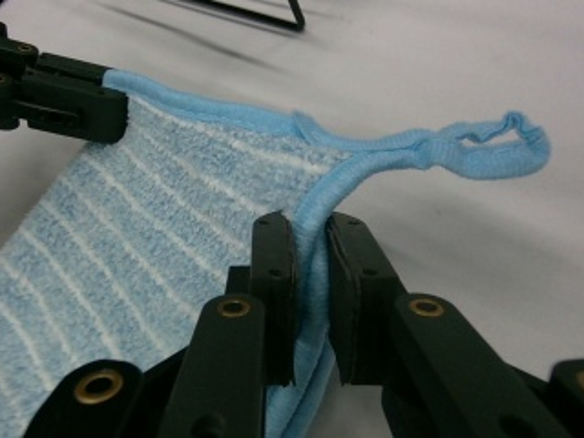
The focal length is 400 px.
Relative to the hem at (312, 223), the towel at (157, 219) is further back by 2.1 inches.
As the crow flies, the hem at (312, 223) to the towel at (157, 219) is 3.1 inches.
In camera coordinates, the surface at (553, 190) has a depth of 5.2 inches.
The camera sees the surface at (103, 333) at a depth of 5.4 inches.
